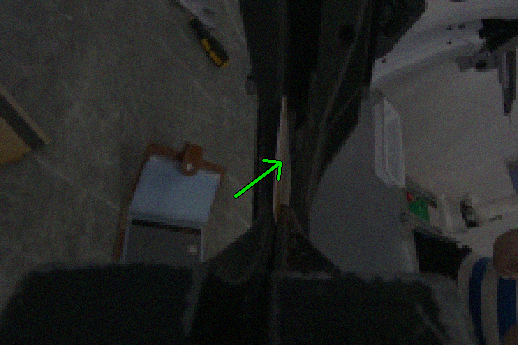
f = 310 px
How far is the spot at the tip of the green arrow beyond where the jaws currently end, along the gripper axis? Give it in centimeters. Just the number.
1.2
